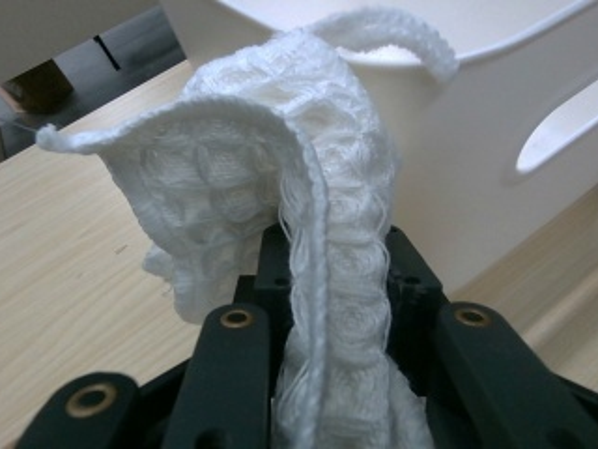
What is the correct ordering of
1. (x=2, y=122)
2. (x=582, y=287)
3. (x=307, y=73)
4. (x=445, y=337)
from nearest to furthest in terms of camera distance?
1. (x=445, y=337)
2. (x=307, y=73)
3. (x=582, y=287)
4. (x=2, y=122)

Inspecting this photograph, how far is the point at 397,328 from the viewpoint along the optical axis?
0.268 ft

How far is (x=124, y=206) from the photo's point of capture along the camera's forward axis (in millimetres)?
316

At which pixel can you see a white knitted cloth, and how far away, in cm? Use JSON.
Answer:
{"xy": [275, 169], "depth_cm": 8.9}

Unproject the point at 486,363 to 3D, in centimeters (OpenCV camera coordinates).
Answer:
(2.8, 2.1, 6.0)

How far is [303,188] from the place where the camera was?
80 mm

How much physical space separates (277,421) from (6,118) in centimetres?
212.7

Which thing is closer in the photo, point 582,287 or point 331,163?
point 331,163

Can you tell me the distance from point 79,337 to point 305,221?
0.231 meters

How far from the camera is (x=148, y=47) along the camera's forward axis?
6.261 feet

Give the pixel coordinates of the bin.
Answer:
(471, 176)

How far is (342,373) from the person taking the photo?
7.0cm

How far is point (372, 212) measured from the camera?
80 mm

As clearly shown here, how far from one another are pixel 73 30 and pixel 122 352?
1563mm

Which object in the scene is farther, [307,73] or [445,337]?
[307,73]

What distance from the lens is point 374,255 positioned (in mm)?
79

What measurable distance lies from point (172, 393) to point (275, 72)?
69 mm

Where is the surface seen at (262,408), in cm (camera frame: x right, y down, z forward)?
(-0.5, 2.4, 5.3)

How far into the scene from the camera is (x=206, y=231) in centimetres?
10.6
